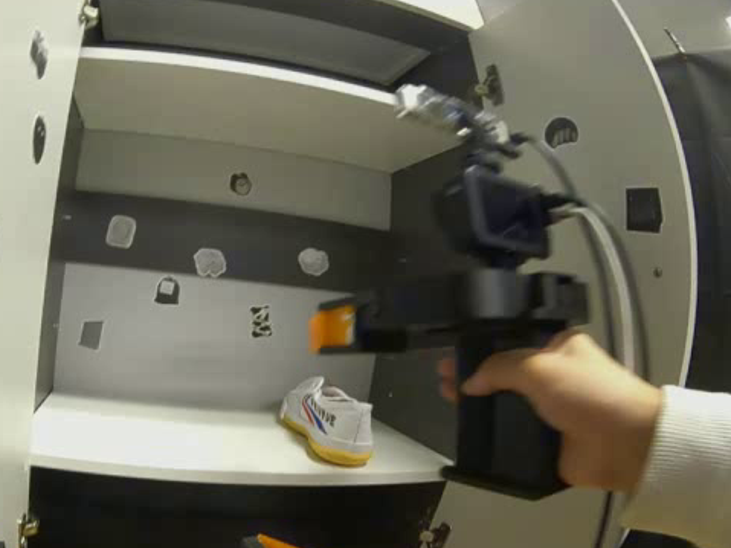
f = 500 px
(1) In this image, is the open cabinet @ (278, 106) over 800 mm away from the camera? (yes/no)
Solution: No
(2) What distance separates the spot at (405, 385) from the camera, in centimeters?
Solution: 67.9 cm
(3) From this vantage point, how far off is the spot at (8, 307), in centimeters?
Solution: 24.8 cm
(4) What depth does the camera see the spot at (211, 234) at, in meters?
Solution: 0.674 m
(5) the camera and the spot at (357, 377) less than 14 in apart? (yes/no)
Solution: No
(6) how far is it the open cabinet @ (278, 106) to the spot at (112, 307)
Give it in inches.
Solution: 15.1 in
